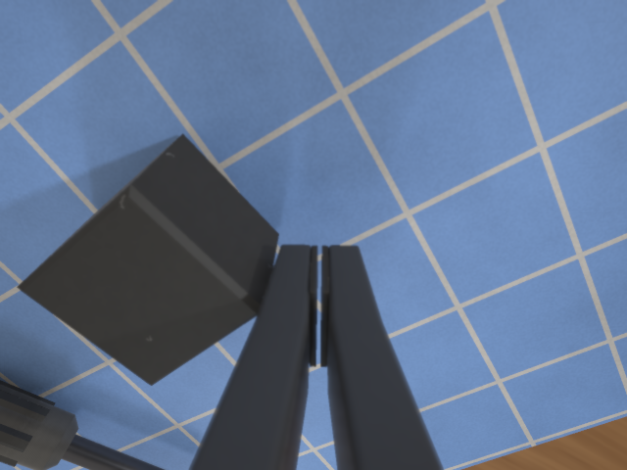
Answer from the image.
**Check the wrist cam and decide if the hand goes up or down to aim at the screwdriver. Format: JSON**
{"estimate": "down"}

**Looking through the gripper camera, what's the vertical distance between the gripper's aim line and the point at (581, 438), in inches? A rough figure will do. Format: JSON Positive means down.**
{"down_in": 3}

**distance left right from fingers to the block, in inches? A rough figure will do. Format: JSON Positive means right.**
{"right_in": -1}

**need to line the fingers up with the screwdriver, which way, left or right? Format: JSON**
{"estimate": "left"}

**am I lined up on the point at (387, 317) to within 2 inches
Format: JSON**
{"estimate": true}

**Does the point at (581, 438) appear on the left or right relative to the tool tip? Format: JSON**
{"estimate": "right"}

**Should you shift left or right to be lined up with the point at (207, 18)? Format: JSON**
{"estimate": "left"}

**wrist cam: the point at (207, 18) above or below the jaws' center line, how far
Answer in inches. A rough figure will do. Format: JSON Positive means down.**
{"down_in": -2}

